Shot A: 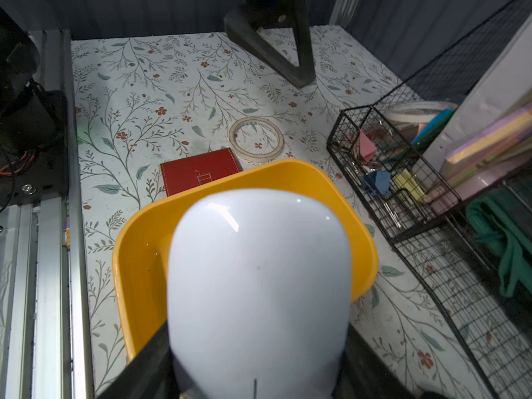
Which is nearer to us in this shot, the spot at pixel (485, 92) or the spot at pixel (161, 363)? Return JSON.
{"value": "spot at pixel (161, 363)"}
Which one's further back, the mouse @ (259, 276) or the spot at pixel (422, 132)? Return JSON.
{"value": "spot at pixel (422, 132)"}
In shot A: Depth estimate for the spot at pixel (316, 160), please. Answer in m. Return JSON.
{"value_m": 0.380}
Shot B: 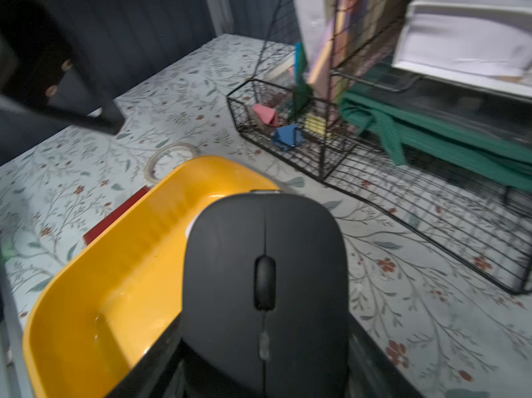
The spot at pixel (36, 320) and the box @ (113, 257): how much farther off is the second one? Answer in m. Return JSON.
{"value_m": 0.054}
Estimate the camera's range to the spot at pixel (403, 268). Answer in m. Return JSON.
{"value_m": 0.233}
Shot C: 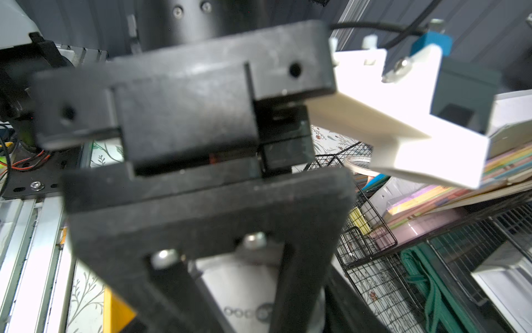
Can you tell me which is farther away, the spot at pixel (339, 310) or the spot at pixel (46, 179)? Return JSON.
{"value": "spot at pixel (46, 179)"}
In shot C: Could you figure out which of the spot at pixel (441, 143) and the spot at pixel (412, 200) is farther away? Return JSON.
{"value": "spot at pixel (412, 200)"}
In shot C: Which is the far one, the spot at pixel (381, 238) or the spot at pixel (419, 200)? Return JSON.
{"value": "spot at pixel (381, 238)"}
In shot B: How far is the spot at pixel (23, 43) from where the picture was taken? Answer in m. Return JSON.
{"value_m": 0.137}
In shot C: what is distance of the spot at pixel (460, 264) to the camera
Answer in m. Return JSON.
{"value_m": 0.225}
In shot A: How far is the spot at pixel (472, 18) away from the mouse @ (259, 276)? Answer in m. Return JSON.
{"value_m": 0.667}
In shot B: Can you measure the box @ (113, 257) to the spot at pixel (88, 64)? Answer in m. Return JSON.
{"value_m": 0.192}
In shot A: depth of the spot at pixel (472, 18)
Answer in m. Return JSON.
{"value_m": 0.451}
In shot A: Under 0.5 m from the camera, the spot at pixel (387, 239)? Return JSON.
{"value": true}
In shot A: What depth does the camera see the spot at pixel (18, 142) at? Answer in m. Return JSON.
{"value_m": 0.268}
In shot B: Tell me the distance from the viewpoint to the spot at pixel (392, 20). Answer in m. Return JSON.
{"value_m": 0.262}
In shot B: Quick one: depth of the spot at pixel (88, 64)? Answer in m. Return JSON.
{"value_m": 0.145}
